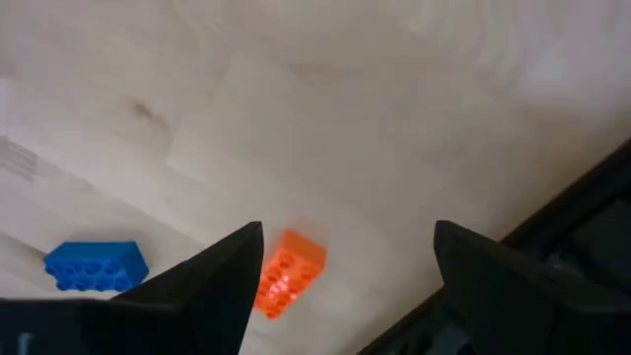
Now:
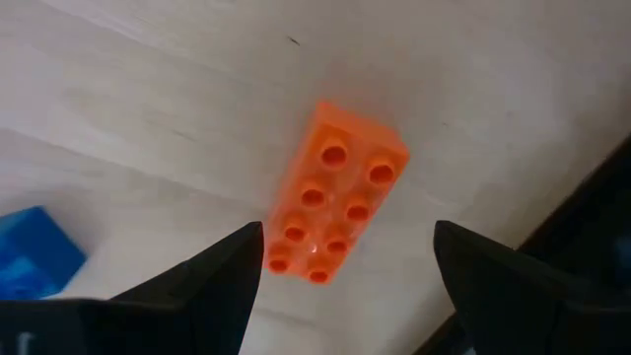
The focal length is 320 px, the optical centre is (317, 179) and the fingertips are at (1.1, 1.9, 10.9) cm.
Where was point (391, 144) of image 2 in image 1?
[313, 260]
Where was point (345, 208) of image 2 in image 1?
[287, 287]
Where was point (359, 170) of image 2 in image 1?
[295, 273]
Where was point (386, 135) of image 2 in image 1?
[314, 256]
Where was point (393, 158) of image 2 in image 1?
[312, 271]
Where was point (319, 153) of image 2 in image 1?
[278, 262]
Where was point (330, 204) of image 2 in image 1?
[279, 284]
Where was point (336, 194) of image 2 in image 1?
[282, 281]
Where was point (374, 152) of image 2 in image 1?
[302, 267]
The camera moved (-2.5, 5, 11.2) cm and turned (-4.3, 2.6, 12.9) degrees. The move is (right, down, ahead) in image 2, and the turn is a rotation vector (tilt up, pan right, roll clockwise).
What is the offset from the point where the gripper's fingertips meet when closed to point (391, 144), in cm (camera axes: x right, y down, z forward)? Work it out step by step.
In image 1: (313, 260)
Lens distortion: small
Without the rotation = (313, 260) rotated by (4.3, -2.6, -12.9) degrees = (314, 236)
Parallax in y = 236 − 144 = 92 px
Pixels from centre = 236 − 179 = 57 px
Depth = (focal length × move down − pixels from centre × move ahead) ÷ parallax = (320 × 5 − 57 × 11.2) ÷ 92 = (1600 − 638.4) ÷ 92 = 961.6 ÷ 92 = 10.5 cm
Right of the camera = (x − centre x) × depth ÷ focal length = (391 − 317) × 10.5 ÷ 320 = 2.4 cm
Down from the camera = (y − centre y) × depth ÷ focal length = (144 − 179) × 10.5 ÷ 320 = -1.1 cm
Offset = (right, down, depth) − fingertips = (2.4, -1.1, 10.5) − (1.1, 1.9, 10.9) = (1.3, -3.0, -0.4) cm
Between the fingers? no
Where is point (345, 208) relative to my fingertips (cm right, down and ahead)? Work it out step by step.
In image 1: (287, 287)
Lens distortion: small
Without the rotation = (287, 287) rotated by (4.3, -2.6, -12.9) degrees = (295, 267)
Parallax in y = 267 − 208 = 59 px
Pixels from centre = 267 − 179 = 88 px
Depth = (focal length × move down − pixels from centre × move ahead) ÷ parallax = (320 × 5 − 88 × 11.2) ÷ 59 = (1600 − 985.6) ÷ 59 = 614.4 ÷ 59 = 10.4 cm
Right of the camera = (x − centre x) × depth ÷ focal length = (345 − 317) × 10.4 ÷ 320 = 0.9 cm
Down from the camera = (y − centre y) × depth ÷ focal length = (208 − 179) × 10.4 ÷ 320 = 0.9 cm
Offset = (right, down, depth) − fingertips = (0.9, 0.9, 10.4) − (1.1, 1.9, 10.9) = (-0.2, -1.0, -0.5) cm
Between the fingers? maybe
